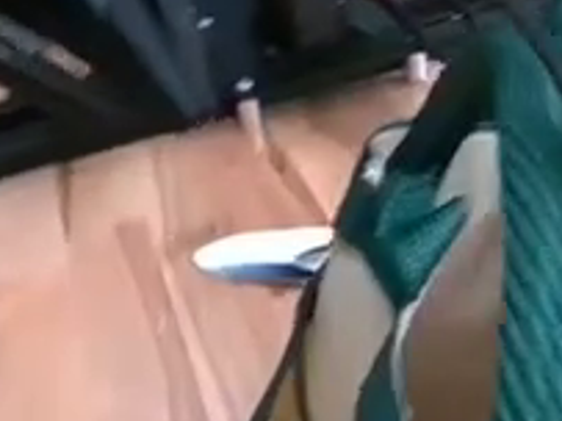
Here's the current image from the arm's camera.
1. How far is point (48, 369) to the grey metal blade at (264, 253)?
Approx. 117 millimeters
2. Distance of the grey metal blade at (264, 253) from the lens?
Approx. 435 millimeters
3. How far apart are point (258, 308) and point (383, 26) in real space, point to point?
Approx. 246 millimeters
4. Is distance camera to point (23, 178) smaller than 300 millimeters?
No
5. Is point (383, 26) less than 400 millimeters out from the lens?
No
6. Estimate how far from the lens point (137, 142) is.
Approx. 556 millimeters
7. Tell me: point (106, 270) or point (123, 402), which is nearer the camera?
Point (123, 402)
